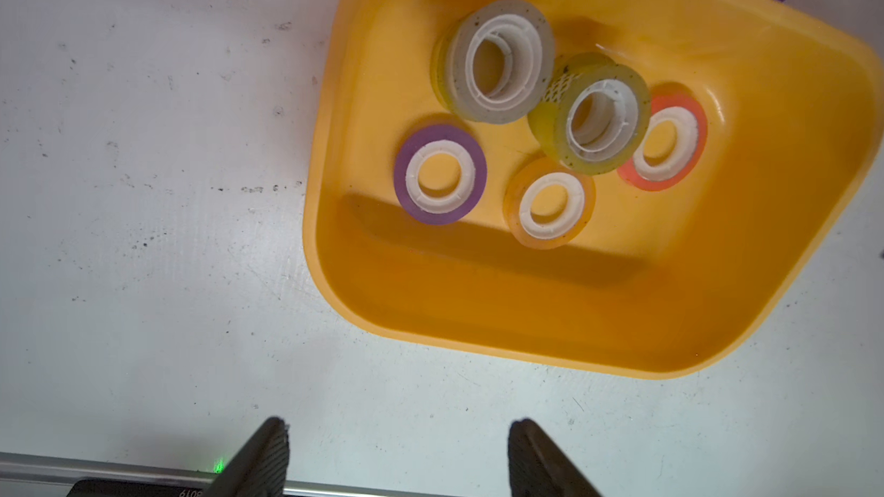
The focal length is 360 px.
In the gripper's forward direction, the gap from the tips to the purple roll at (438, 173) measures 139 mm.
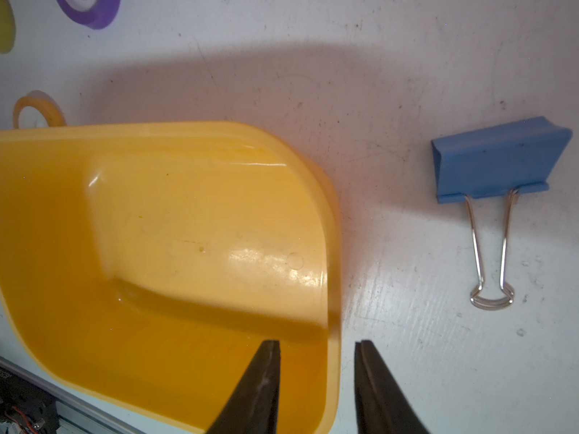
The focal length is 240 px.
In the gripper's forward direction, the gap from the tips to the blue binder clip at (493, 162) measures 53 mm.
